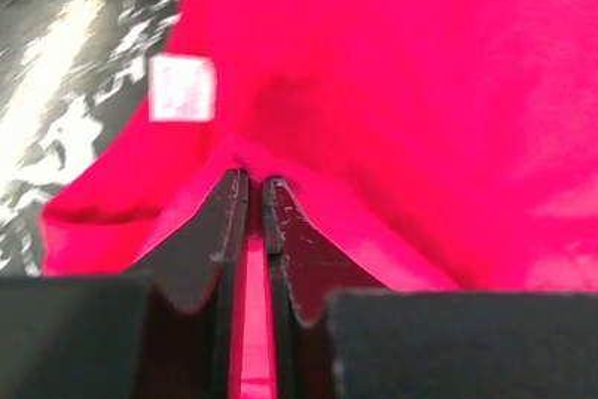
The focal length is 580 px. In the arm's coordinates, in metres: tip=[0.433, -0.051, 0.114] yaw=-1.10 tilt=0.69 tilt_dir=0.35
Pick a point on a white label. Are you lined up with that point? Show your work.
White label: pixel (180, 79)
Where the gripper would land, going straight down: (237, 120)
Error right in the picture ≈ -0.023 m
Error up in the picture ≈ 0.017 m
Picture right, in the arm's axes = (cos(yaw), sin(yaw)) = (cos(-1.10), sin(-1.10)) = (0.454, -0.891)
Picture up, in the arm's axes = (-sin(yaw), cos(yaw)) = (0.891, 0.454)
Move = error right · picture right + error up · picture up = -0.023 · (0.454, -0.891) + 0.017 · (0.891, 0.454) = (0.005, 0.028) m
Target = tip + move = (0.433, -0.051) + (0.005, 0.028) = (0.438, -0.023) m
Distance to move = √(0.005² + 0.028²) = 0.028 m
Lined up (within 0.02 m)? 0.028 ≥ 0.02, so no
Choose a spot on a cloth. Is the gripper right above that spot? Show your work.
Cloth: pixel (478, 122)
Where the gripper would land, going straight down: (237, 120)
Error right in the picture ≈ 0.104 m
Error up in the picture ≈ -0.003 m
Picture right, in the arm's axes = (cos(yaw), sin(yaw)) = (cos(-1.10), sin(-1.10)) = (0.454, -0.891)
Picture up, in the arm's axes = (-sin(yaw), cos(yaw)) = (0.891, 0.454)
Move = error right · picture right + error up · picture up = 0.104 · (0.454, -0.891) + (-0.003) · (0.891, 0.454) = (0.045, -0.094) m
Target = tip + move = (0.433, -0.051) + (0.045, -0.094) = (0.478, -0.145) m
Distance to move = √(0.045² + (-0.094)²) = 0.104 m
Lined up (within 0.02 m)? 0.104 ≥ 0.02, so no
